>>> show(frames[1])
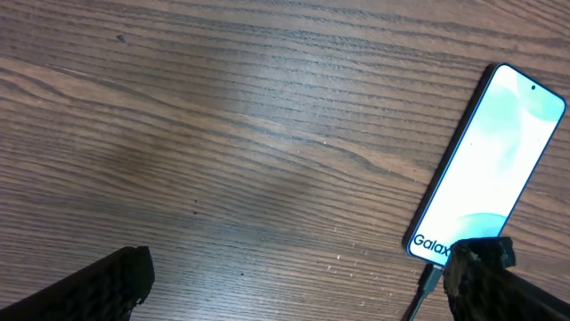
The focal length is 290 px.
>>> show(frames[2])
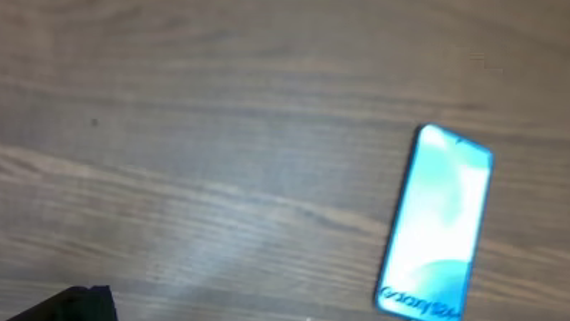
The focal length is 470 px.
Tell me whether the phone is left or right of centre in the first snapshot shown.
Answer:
right
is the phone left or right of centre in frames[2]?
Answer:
right
